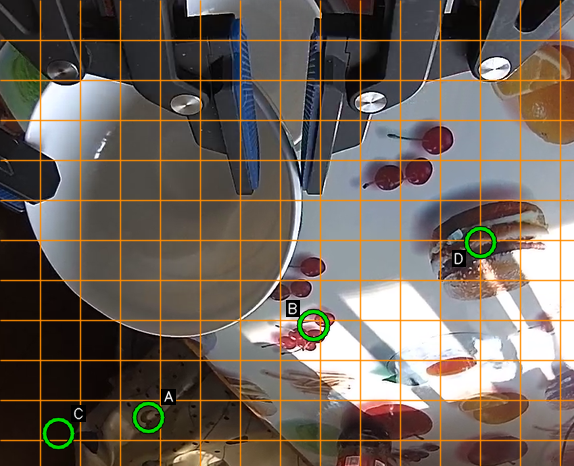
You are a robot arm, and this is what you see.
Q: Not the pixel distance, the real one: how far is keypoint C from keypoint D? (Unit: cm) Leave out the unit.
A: 98.4
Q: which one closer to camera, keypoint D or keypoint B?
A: keypoint D
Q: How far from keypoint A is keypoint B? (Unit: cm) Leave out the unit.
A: 38.4
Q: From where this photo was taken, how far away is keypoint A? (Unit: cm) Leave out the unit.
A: 56.9
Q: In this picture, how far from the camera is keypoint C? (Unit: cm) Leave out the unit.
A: 78.1
